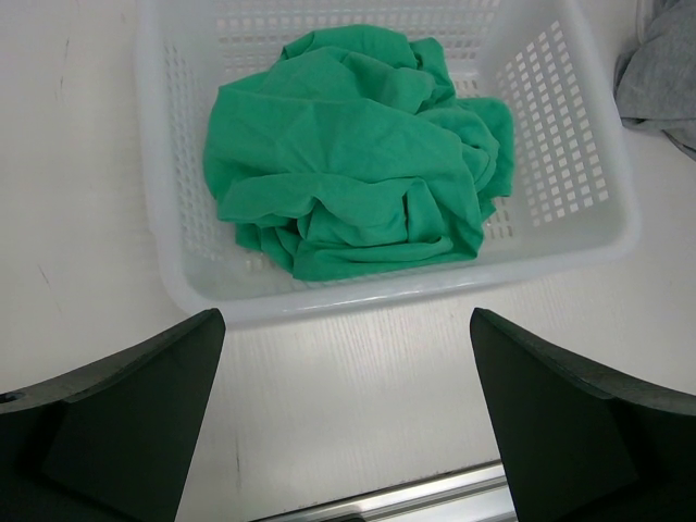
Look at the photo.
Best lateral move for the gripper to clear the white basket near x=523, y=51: left.
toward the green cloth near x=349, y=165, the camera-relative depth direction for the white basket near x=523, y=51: closer
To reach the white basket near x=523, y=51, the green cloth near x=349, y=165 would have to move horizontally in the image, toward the right.
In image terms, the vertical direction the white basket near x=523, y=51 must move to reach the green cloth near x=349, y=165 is down.
